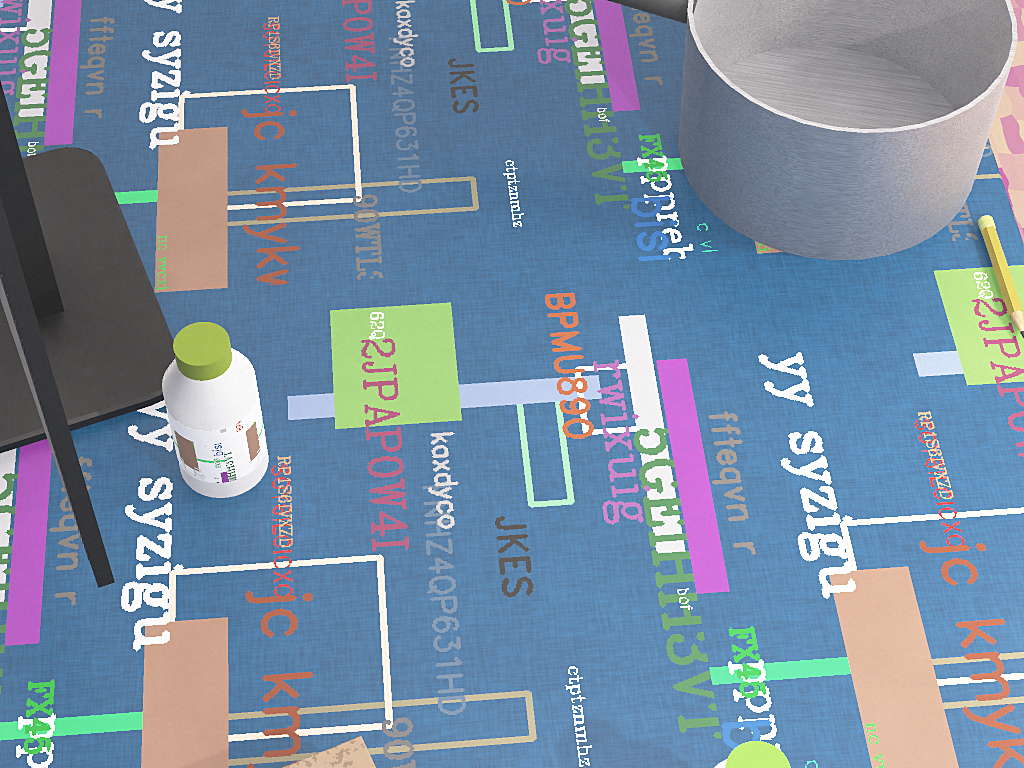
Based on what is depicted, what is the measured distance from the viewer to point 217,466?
1075mm

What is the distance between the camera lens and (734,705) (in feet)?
3.349

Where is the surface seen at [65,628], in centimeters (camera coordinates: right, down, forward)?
(-24.1, 13.2, 104.7)

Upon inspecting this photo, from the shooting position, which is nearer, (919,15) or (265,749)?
(265,749)

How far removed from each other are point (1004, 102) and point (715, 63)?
1.372m

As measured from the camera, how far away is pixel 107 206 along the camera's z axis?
1.222 meters

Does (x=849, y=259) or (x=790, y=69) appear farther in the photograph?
(x=790, y=69)

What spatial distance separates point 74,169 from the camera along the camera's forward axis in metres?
1.241

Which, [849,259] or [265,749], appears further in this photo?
[849,259]

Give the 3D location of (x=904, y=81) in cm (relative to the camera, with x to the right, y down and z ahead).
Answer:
(26.4, -20.4, 130.4)

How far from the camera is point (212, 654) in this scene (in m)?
1.038

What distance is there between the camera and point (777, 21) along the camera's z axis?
130.2cm

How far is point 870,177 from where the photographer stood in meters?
1.150

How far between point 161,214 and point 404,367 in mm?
201

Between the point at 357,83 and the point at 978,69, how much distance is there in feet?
1.340

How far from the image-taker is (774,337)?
3.849 feet

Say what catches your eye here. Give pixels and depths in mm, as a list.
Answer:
- bottle (214, 413): 1039 mm
- pot (838, 84): 1301 mm

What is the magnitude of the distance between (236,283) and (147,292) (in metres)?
0.055
